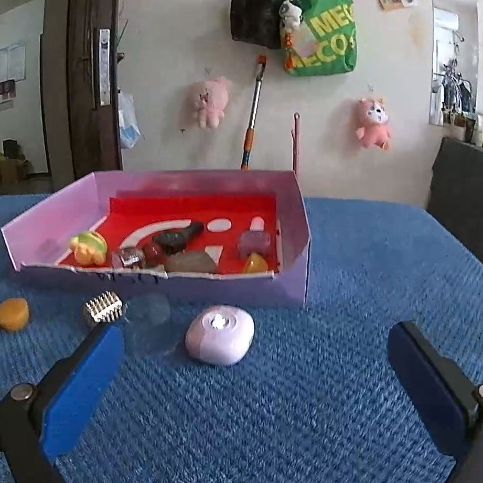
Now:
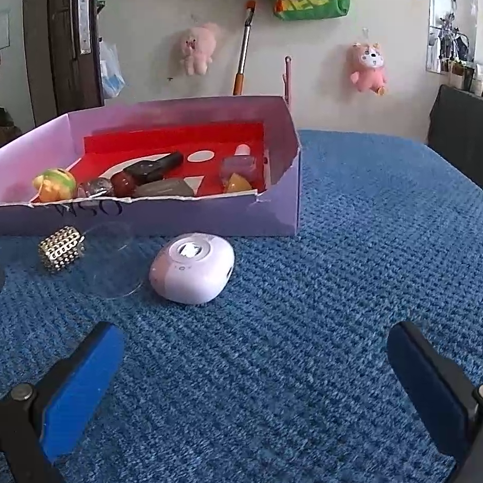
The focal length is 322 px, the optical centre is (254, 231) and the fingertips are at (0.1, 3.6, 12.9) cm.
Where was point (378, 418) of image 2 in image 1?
[365, 452]
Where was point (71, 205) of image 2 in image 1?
[112, 274]
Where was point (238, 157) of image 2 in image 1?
[254, 232]
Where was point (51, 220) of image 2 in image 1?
[90, 283]
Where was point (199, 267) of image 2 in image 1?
[227, 337]
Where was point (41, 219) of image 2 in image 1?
[81, 281]
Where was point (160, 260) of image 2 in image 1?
[195, 329]
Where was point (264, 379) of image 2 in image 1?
[279, 423]
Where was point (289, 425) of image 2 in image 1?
[297, 457]
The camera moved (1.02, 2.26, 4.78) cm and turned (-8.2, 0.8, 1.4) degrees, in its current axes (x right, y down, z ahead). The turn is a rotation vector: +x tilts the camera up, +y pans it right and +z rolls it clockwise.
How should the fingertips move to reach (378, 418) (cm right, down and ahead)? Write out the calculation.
In image 1: (365, 452)
Lens distortion: too large to triangulate
Depth ≈ 11.6 cm
Right of the camera ≈ 5.4 cm
Down from the camera ≈ 8.2 cm
Offset = (right, down, depth) - fingertips = (5.4, 8.2, 11.6) - (0.1, 3.6, 12.9) = (5.3, 4.6, -1.3) cm
Would the fingertips close on that exact spot? no
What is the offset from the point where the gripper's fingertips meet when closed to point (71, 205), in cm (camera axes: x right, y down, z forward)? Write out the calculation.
In image 1: (112, 274)
Lens distortion: too large to triangulate
Depth ≈ 21.3 cm
Right of the camera ≈ -13.7 cm
Down from the camera ≈ -1.9 cm
Offset = (right, down, depth) - fingertips = (-13.7, -1.9, 21.3) - (0.1, 3.6, 12.9) = (-13.8, -5.5, 8.4) cm
Would the fingertips close on that exact spot? no
